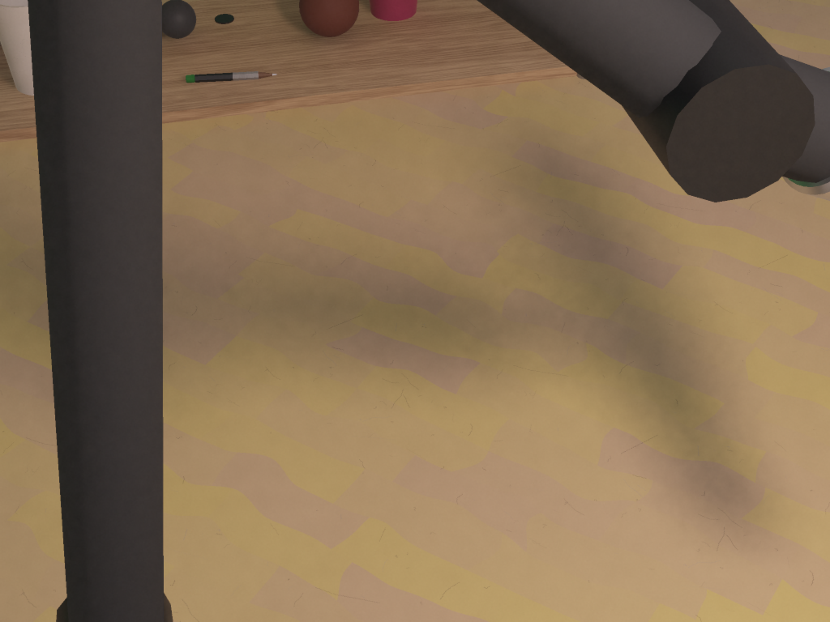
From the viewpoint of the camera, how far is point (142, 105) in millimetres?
543

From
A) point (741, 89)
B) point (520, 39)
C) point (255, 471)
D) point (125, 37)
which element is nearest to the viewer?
point (125, 37)

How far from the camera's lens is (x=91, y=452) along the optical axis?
2.107ft

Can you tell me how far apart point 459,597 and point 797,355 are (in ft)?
1.257

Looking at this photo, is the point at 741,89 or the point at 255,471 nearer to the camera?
the point at 741,89

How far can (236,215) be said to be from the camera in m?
1.321

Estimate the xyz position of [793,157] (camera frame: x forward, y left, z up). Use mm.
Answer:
(584, -158, 64)

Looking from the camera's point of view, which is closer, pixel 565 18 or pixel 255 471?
pixel 565 18

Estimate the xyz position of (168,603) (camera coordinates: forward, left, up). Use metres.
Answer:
(0.798, 0.141, -0.167)

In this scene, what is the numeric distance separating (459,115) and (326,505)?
56.3cm

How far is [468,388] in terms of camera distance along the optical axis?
113.0cm

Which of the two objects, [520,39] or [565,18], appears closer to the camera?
[565,18]

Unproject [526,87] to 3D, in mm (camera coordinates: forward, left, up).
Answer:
(1504, -120, 241)

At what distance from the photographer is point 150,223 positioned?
58.0 cm

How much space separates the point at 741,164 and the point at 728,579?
47.4 cm

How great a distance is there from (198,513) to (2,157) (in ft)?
1.783

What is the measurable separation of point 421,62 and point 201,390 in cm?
54.5

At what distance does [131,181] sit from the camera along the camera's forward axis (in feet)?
1.835

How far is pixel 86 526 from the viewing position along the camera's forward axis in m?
0.672

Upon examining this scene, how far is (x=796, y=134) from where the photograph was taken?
577 millimetres

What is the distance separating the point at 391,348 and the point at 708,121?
2.074 ft

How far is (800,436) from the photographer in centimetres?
108.5

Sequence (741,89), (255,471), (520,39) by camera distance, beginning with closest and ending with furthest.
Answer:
(741,89) < (255,471) < (520,39)
